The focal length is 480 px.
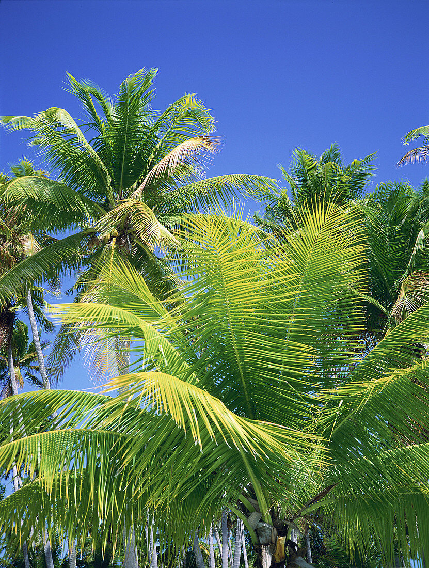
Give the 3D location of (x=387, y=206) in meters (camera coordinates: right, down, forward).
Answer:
(4.39, -1.97, 12.27)

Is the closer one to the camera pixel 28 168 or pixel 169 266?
pixel 169 266

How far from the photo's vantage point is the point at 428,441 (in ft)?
16.5

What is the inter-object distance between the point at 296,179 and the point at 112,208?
6.67 m

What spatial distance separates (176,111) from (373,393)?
874 centimetres

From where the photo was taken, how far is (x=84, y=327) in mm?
3781

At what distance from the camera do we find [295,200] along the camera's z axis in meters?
15.4

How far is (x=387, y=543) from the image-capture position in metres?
5.12

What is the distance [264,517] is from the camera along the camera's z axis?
500 cm

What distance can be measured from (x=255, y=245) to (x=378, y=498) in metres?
2.79

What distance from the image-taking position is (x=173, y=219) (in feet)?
38.1

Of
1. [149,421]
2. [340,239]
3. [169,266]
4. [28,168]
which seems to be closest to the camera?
[149,421]

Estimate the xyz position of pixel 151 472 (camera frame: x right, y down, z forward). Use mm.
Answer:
(-576, 1706, 4391)

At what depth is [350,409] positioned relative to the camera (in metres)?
4.63

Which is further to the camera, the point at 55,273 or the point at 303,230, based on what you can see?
the point at 55,273

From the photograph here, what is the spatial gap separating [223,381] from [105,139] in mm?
8185

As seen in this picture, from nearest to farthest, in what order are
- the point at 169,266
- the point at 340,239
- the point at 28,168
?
the point at 340,239, the point at 169,266, the point at 28,168

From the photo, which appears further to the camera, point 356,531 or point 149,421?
point 356,531

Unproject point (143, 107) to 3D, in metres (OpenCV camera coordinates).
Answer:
(-1.61, -4.03, 11.03)

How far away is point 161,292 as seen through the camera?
10.3 m

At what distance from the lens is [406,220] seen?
1264cm

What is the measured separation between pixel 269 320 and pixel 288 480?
5.36 feet

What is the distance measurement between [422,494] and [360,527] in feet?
2.62
